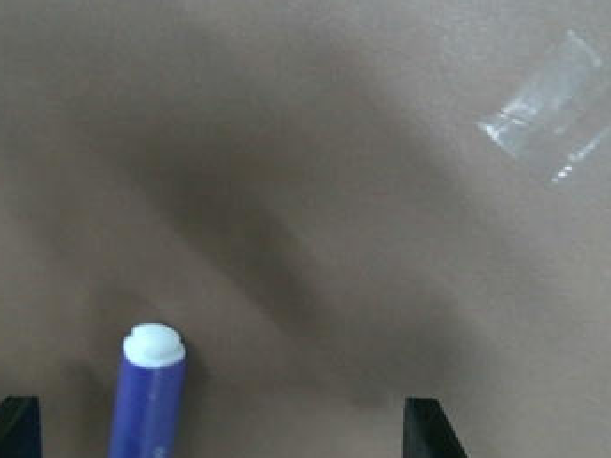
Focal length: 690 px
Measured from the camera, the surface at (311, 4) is 150 mm away.
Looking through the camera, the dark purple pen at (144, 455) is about 175 mm away.
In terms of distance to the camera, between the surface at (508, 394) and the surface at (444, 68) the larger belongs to the surface at (508, 394).
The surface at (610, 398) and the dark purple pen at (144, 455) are 116 mm apart.
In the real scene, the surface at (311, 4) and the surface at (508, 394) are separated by 107 mm, point to point.
